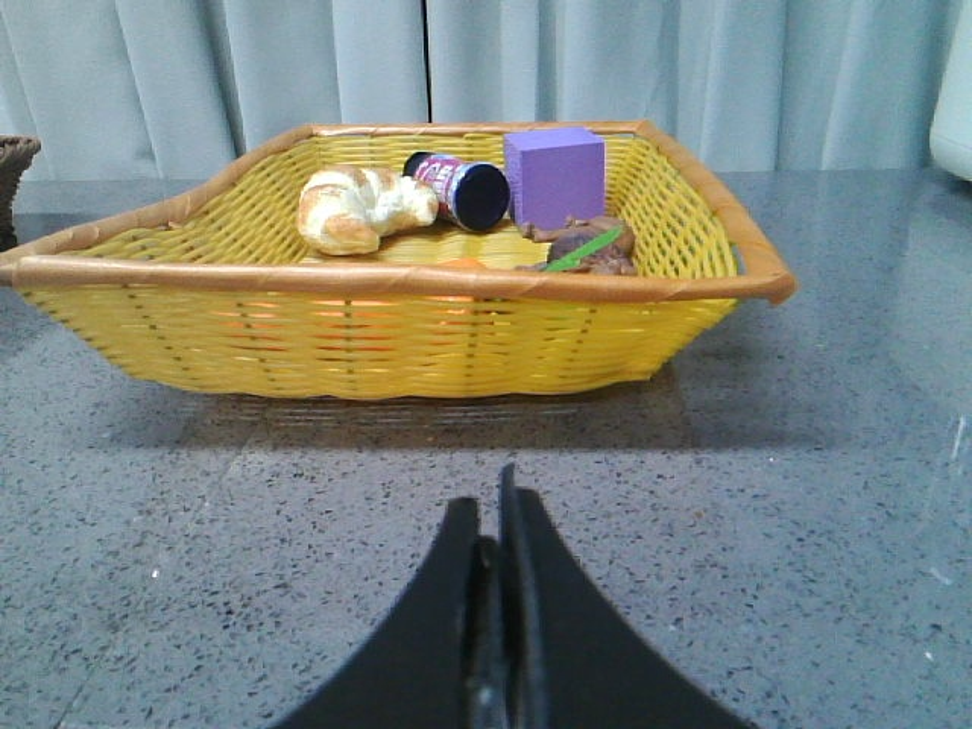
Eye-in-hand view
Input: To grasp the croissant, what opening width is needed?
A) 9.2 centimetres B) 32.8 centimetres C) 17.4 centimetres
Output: A
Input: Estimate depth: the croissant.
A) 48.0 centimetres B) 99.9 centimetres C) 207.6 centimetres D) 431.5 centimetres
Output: A
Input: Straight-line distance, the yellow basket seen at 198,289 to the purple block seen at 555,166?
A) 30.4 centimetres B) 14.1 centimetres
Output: A
